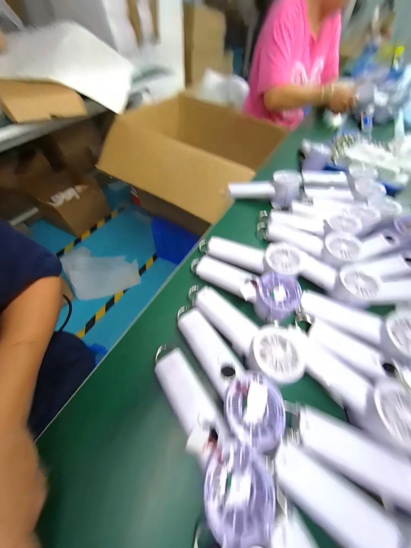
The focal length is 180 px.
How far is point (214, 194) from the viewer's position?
793 millimetres

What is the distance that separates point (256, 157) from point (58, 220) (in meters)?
1.339

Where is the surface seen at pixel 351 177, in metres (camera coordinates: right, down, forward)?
(0.377, -0.250, 0.465)

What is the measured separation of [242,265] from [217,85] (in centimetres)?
179.1

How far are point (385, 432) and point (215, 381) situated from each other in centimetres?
19.7

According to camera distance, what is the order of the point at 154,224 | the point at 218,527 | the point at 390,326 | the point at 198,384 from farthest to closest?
the point at 154,224, the point at 390,326, the point at 198,384, the point at 218,527

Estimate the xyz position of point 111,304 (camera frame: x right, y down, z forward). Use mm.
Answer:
(-547, 179, 1045)

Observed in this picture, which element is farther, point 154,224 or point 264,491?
point 154,224

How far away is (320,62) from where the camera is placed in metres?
0.871

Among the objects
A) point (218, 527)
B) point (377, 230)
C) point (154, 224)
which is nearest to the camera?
point (218, 527)

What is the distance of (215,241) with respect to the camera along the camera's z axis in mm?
365

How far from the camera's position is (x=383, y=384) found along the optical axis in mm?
225

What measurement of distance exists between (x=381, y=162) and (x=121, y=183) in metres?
1.598

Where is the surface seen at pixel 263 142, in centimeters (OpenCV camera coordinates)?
(33.2, -75.1, 102.3)

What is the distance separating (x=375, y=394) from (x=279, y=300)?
15.4cm

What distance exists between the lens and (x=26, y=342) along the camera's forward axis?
23.6cm

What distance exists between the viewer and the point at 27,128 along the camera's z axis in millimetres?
582

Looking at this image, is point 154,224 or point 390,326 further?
point 154,224

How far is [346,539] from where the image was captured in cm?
17.3

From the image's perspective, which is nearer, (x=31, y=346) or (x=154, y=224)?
(x=31, y=346)

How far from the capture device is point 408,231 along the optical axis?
371 millimetres

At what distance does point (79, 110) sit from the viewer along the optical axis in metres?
0.612

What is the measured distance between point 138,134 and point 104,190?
106.1 centimetres
